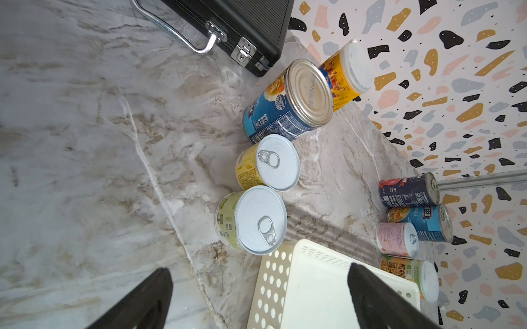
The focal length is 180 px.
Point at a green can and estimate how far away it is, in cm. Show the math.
Position in the image: (251, 219)
Endpoints: (243, 191), (261, 255)
Apparent size = √((261 - 243)² + (255 - 191)²) = 66 px
Real size ≈ 7.1 cm
Depth = focal length · real size / apparent size = 180 · 7.1 / 66 = 19.4 cm
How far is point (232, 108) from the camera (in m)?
0.29
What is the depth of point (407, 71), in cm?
45.5
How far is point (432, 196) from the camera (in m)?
0.43
